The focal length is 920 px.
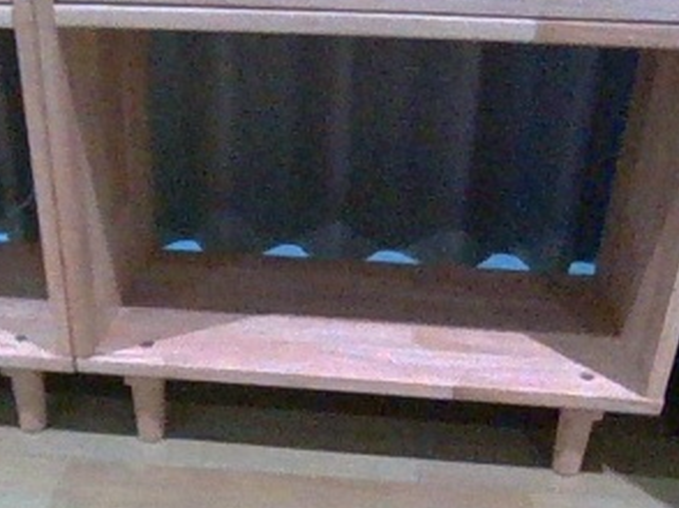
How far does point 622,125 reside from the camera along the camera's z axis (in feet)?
3.769

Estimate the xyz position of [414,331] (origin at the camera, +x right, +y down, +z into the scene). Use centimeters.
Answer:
(8.5, 9.0, 105.4)

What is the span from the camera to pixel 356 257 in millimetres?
1233

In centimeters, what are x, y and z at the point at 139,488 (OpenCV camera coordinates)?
(-21.2, 24.8, 94.4)

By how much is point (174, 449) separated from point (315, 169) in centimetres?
39.6

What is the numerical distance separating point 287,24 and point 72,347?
0.400 metres

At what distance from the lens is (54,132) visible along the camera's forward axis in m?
0.838

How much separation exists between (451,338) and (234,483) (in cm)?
29.2

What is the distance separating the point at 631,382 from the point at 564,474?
4.85 inches

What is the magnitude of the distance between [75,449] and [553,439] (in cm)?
54.2

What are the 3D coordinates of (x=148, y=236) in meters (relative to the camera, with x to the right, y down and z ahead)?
(-0.232, -0.020, 1.118)

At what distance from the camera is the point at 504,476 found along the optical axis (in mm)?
983

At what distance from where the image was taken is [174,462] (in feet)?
3.223

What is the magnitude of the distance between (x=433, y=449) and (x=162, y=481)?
0.995 feet

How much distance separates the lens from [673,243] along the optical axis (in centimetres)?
89.0

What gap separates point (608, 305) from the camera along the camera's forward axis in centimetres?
107.9

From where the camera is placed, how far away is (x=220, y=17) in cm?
78.3

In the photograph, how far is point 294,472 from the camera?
98.0 centimetres
